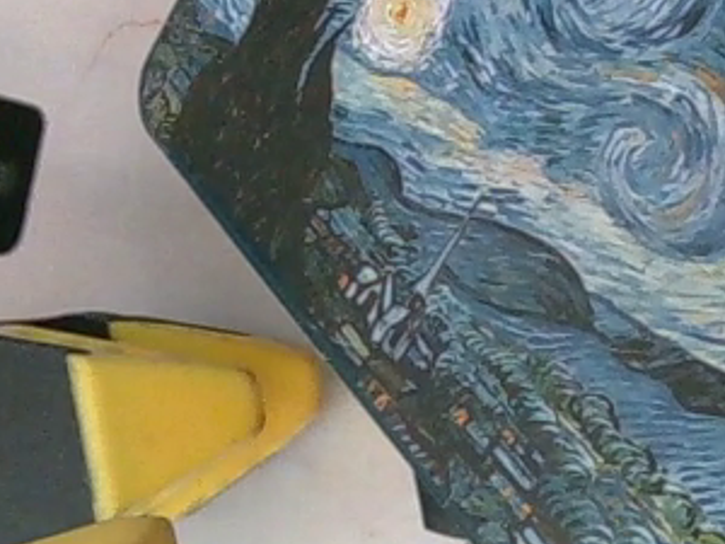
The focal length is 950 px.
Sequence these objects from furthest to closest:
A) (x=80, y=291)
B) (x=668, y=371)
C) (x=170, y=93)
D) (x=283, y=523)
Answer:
(x=80, y=291) → (x=283, y=523) → (x=170, y=93) → (x=668, y=371)

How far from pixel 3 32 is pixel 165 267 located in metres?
0.158

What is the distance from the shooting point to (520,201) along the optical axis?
16.0cm

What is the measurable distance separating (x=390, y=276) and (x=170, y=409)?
62 millimetres

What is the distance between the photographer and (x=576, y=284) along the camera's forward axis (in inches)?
6.00

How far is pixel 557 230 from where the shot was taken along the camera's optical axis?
0.509ft

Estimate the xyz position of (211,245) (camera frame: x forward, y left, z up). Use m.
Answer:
(0.323, 0.050, 0.009)

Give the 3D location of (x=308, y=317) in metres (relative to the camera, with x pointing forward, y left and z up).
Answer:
(0.190, 0.010, -0.009)

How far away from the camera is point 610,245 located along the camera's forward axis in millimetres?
149

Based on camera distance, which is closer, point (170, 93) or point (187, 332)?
point (170, 93)

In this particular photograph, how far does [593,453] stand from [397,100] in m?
0.074

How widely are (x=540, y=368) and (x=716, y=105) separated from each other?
0.051m

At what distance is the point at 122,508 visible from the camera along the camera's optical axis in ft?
0.648

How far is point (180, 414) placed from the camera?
208mm

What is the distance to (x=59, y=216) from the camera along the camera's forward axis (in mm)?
383

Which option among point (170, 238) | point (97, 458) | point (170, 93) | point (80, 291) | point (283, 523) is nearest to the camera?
point (97, 458)

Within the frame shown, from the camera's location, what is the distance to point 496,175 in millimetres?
163

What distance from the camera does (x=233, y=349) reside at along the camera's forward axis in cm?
25.5

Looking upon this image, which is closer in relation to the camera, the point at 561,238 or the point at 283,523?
the point at 561,238

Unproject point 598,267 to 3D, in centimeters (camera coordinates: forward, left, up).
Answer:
(15.0, -3.8, 0.1)

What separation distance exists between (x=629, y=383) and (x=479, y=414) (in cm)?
2.8

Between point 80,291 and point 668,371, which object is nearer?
point 668,371
